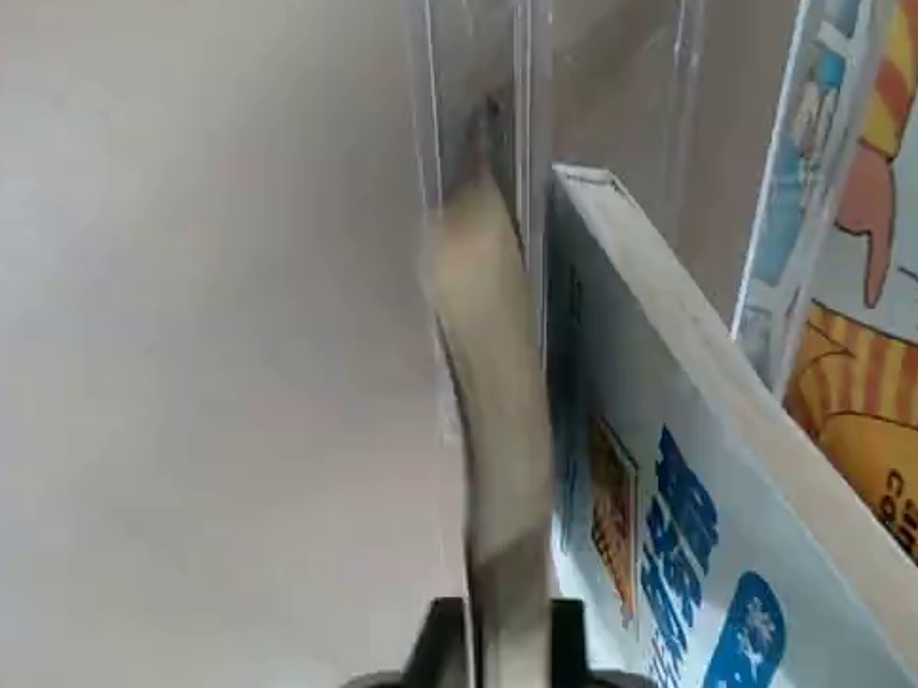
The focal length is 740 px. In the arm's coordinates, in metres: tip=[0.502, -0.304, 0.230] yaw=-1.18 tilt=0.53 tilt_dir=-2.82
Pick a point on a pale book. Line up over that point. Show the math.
Pale book: pixel (704, 541)
Going straight down, the gripper lands at: (514, 629)
Offset right in the picture: about 0.040 m
Offset up in the picture: about 0.016 m
Picture right, in the arm's axes = (cos(yaw), sin(yaw)) = (cos(-1.18), sin(-1.18)) = (0.381, -0.925)
Picture up, in the arm's axes = (-sin(yaw), cos(yaw)) = (0.925, 0.381)
Move = offset right * picture right + offset up * picture up = 0.040 * (0.381, -0.925) + 0.016 * (0.925, 0.381) = (0.030, -0.031) m
New position = tip + move = (0.502, -0.304) + (0.030, -0.031) = (0.532, -0.335) m
Length of the move = sqrt(0.030^2 + (-0.031)^2) = 0.043 m
Already lined up (within 0.02 m)? 0.043 >= 0.02, so no
